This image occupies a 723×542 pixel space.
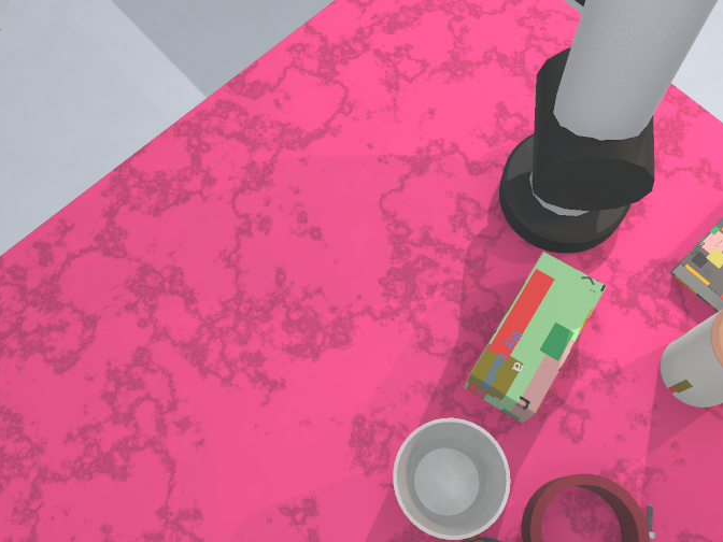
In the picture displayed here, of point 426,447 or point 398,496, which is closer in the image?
point 398,496

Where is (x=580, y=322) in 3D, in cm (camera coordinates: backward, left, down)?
(-57.1, -18.5, 4.3)

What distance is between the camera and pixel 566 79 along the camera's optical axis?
49.2cm

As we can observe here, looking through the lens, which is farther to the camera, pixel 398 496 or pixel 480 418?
pixel 480 418

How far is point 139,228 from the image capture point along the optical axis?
27.81 inches

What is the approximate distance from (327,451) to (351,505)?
52 millimetres

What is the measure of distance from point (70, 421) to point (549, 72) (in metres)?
0.532

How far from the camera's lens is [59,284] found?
69.2cm

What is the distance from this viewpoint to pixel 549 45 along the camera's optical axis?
745 millimetres

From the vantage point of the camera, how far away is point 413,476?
0.598 meters

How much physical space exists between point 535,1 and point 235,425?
22.10 inches

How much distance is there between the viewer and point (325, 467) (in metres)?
0.614

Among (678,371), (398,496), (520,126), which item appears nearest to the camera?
(398,496)

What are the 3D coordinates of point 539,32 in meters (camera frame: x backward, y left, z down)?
(-0.751, -0.197, -0.264)

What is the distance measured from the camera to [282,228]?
27.35 inches

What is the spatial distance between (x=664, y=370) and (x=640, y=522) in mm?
140

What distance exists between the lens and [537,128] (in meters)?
0.560
